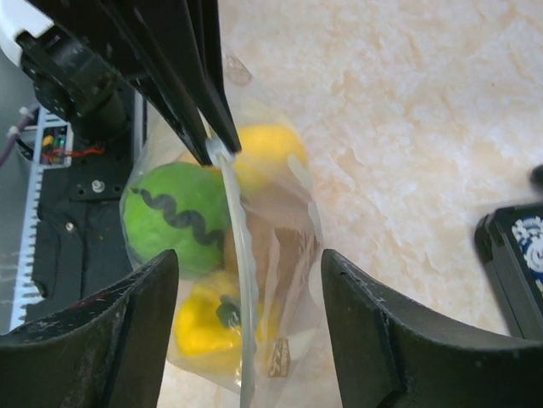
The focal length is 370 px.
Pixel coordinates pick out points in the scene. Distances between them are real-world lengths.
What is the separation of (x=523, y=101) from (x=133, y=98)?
1.698ft

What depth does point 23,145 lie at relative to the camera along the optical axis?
0.427 metres

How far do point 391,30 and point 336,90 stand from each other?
0.146 m

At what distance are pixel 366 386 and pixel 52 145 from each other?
18.04 inches

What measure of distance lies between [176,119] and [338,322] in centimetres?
9.6

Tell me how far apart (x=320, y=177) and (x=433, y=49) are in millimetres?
273

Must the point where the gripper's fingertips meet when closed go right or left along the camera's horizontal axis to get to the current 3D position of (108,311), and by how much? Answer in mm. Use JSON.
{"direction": "left", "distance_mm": 29}

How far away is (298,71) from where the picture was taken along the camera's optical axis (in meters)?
0.501

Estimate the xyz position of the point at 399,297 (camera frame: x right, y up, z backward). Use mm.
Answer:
(34, -25, -98)

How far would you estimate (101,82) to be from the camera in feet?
1.099

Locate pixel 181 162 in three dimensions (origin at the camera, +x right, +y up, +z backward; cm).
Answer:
(-5.8, 2.7, -23.7)

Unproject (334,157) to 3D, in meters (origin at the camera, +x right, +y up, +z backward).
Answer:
(0.077, 0.056, -0.452)

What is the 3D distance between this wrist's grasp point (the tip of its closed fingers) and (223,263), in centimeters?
9.6

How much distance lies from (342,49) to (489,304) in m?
0.373

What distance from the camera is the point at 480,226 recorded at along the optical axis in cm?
39.6

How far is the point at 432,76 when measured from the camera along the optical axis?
512 mm

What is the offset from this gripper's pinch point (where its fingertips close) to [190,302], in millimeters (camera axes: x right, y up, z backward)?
(-44, -42, -87)

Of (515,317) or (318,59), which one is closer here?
(515,317)

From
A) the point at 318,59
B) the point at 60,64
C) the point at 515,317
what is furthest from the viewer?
the point at 318,59

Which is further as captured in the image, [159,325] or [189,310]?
[189,310]

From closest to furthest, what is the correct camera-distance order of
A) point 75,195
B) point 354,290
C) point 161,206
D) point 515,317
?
point 354,290, point 161,206, point 515,317, point 75,195

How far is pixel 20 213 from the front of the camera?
0.395 meters

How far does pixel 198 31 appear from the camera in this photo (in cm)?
14.1

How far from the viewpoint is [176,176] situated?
0.749 ft

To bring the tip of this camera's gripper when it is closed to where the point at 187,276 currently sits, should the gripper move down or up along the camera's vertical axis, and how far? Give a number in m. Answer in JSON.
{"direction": "down", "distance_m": 0.026}

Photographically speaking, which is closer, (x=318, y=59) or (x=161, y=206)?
(x=161, y=206)

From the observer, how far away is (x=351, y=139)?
18.26 inches
